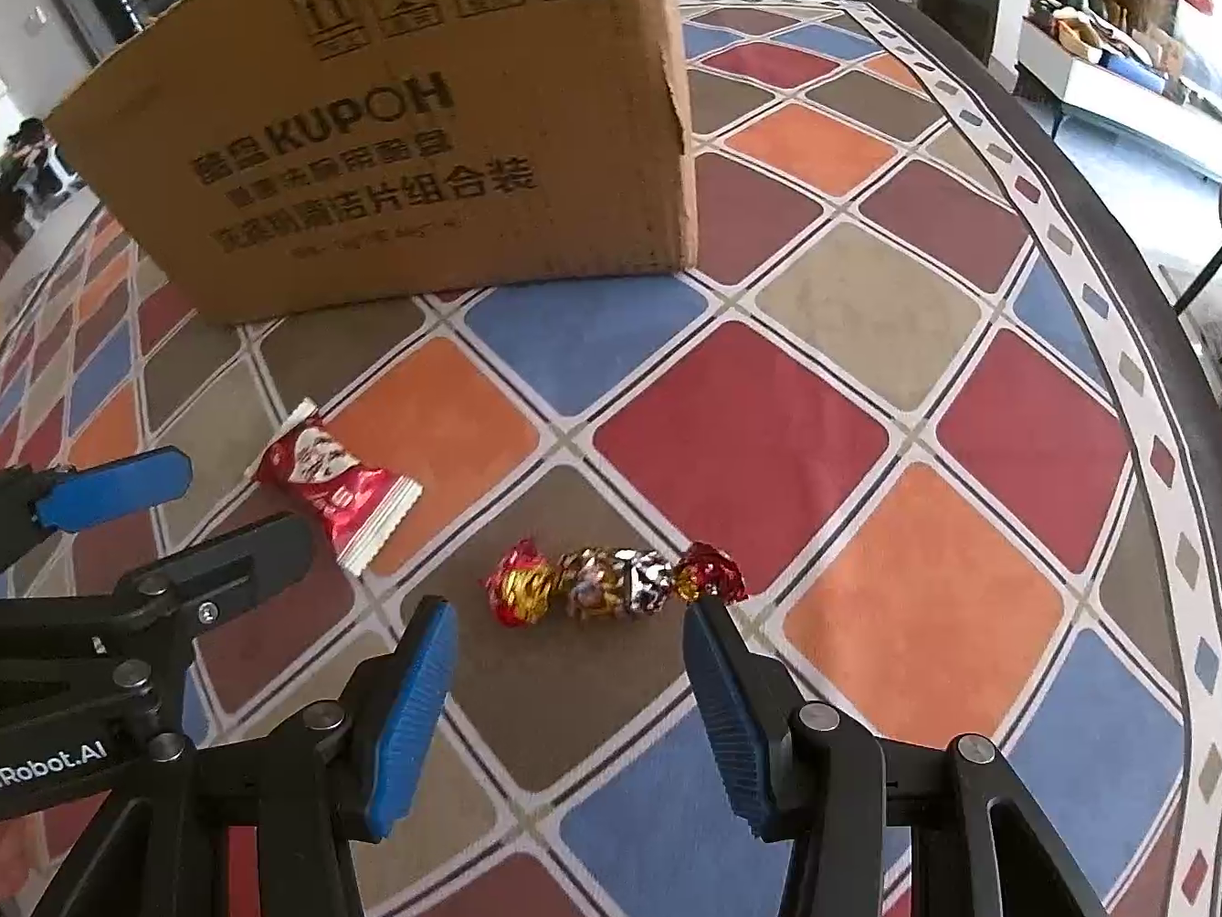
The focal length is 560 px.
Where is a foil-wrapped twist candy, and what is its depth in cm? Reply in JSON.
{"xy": [625, 584], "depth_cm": 12.8}
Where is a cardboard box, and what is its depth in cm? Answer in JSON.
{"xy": [437, 89], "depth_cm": 12.8}
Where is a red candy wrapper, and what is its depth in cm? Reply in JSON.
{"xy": [361, 501], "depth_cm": 15.7}
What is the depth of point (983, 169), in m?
0.196
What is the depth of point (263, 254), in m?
0.191
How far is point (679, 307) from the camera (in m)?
0.186
